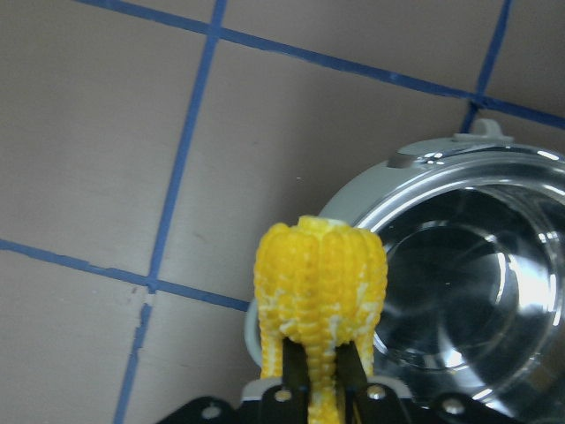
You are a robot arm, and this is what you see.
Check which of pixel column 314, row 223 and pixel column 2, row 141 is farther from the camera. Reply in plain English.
Out of pixel column 314, row 223 and pixel column 2, row 141, the one further from the camera is pixel column 2, row 141.

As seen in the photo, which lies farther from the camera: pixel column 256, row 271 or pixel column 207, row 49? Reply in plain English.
In terms of distance to the camera, between pixel column 256, row 271 and pixel column 207, row 49 the larger belongs to pixel column 207, row 49.

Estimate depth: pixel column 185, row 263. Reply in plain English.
The distance from the camera to pixel column 185, row 263 comes out to 38.9cm.

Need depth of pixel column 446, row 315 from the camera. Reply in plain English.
Along the camera's viewing axis, pixel column 446, row 315 is 36.5cm out.

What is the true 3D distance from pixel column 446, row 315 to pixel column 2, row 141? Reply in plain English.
The 3D distance between pixel column 446, row 315 and pixel column 2, row 141 comes to 43.5cm.

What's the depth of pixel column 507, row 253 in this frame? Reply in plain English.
The distance from the camera to pixel column 507, row 253 comes out to 35.1cm.

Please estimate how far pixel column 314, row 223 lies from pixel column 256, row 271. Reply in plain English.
A straight line from pixel column 314, row 223 to pixel column 256, row 271 would be 2.6cm long.

